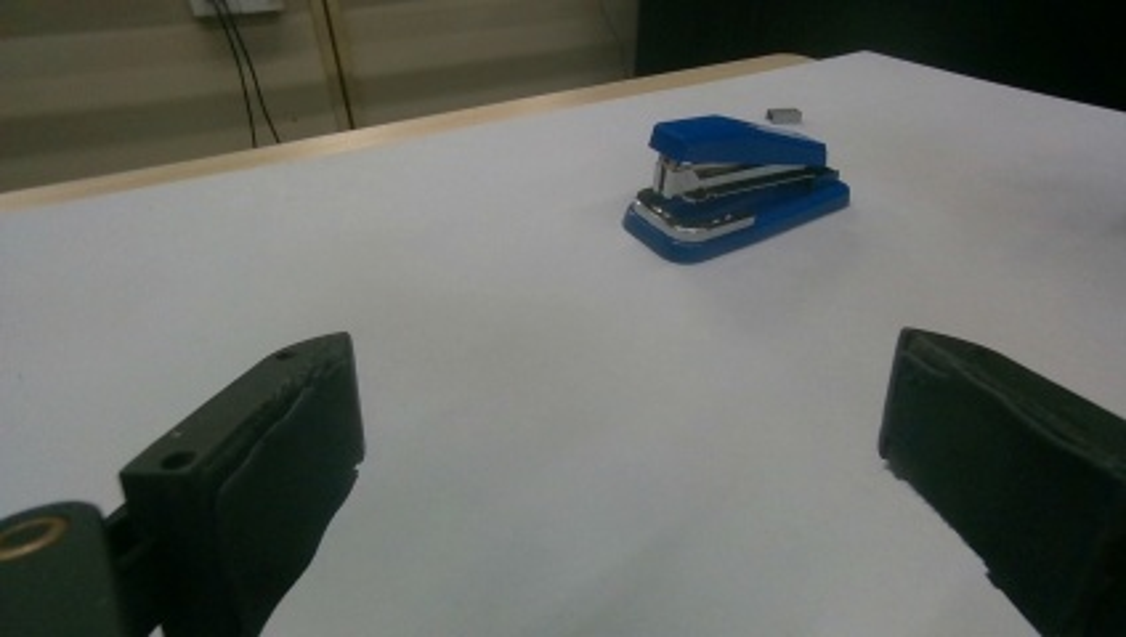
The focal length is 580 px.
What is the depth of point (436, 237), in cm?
30.7
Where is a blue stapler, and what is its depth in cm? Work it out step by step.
Location: (744, 179)
Edge pixels: (736, 120), (736, 248)
Span in pixels = 248 - 120 = 128 px
Physical span ≈ 6.3 cm
Depth = focal length * physical span / span in pixels = 580 * 6.3 / 128 = 28.5 cm
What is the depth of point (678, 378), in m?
0.22
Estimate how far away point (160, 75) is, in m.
1.16
